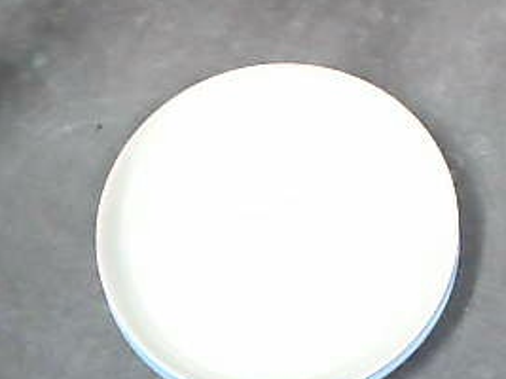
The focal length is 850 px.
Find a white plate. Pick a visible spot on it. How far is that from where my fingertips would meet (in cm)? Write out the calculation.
Where the fingertips would meet: at (260, 300), depth ≈ 12.3 cm
White plate: at (279, 216), depth ≈ 50.7 cm
Forward = object depth - fingertip depth = 50.7 - 12.3 = 38.4 cm
Right of the fingertips ≈ 1.4 cm
Down from the fingertips ≈ 4.3 cm
Straight-line distance = √(forward² + right² + down²) = √(38.4² + 1.4² + 4.3²) = 38.7 cm
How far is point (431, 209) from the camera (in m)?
0.484
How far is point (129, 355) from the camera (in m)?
0.470
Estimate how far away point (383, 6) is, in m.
0.608
